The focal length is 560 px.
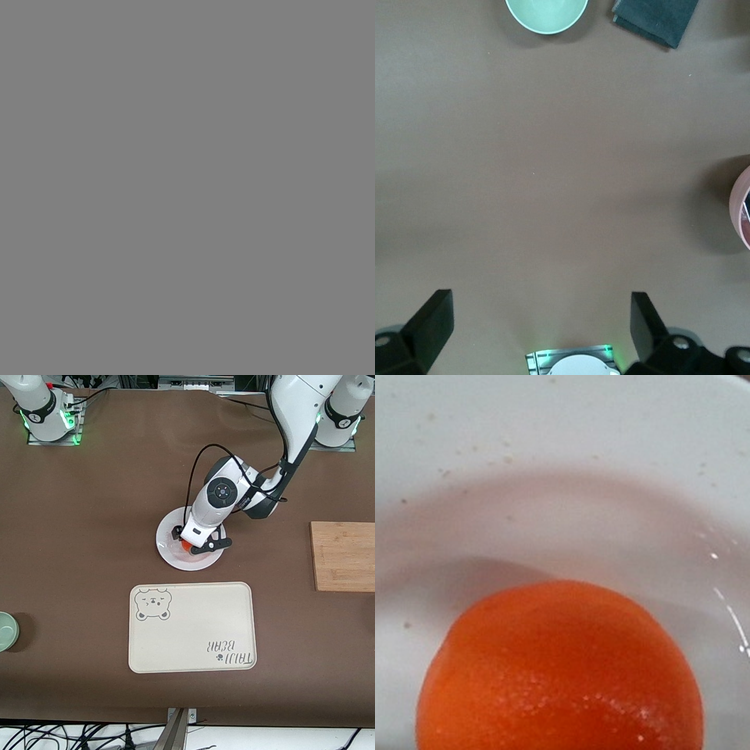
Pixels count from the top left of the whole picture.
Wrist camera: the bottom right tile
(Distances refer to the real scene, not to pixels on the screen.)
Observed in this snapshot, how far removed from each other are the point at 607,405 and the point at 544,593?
0.163 ft

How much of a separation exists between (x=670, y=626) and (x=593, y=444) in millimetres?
68

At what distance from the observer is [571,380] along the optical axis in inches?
5.14

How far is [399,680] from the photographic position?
0.176 m

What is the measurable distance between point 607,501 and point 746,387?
50 millimetres

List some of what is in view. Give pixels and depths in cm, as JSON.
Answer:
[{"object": "orange", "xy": [560, 720], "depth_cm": 12.3}]

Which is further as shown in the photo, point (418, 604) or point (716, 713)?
point (716, 713)

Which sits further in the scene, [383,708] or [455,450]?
[383,708]

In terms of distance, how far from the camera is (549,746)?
0.123 metres

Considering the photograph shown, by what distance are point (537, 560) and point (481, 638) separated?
42mm

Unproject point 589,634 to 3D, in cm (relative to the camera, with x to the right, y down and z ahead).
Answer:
(0.6, 1.7, 13.1)

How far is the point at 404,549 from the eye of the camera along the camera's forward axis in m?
0.159

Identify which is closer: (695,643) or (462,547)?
(462,547)

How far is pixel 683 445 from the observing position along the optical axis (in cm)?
14.5

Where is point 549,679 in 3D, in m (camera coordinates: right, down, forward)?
(-0.003, 0.026, 0.124)

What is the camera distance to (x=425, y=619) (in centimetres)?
17.0

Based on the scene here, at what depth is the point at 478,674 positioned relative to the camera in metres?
0.128

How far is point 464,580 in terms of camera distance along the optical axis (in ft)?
0.563
